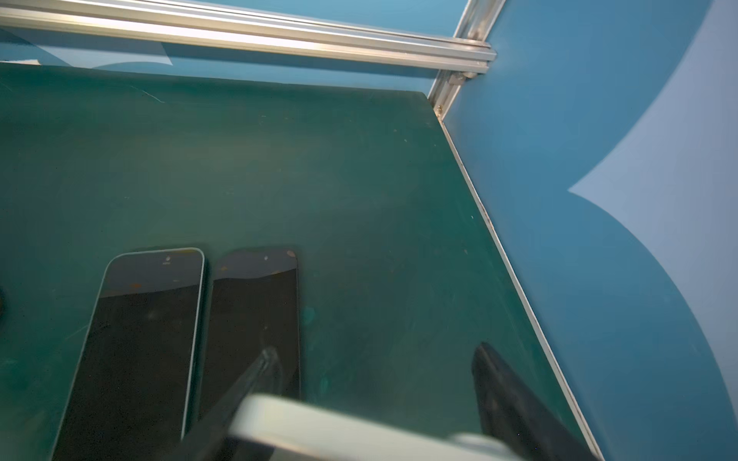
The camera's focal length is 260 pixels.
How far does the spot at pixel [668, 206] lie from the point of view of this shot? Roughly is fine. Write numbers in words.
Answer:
Twenty-one centimetres.
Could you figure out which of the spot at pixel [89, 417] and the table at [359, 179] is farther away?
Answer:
The table at [359, 179].
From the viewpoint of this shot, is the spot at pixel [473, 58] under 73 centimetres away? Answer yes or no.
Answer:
Yes.
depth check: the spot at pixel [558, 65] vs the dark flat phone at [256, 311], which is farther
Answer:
The spot at pixel [558, 65].
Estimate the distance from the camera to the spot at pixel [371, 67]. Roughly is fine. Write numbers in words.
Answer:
Forty-one centimetres.
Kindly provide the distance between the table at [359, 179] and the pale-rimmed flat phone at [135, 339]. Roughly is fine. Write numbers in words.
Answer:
Twenty-four centimetres.
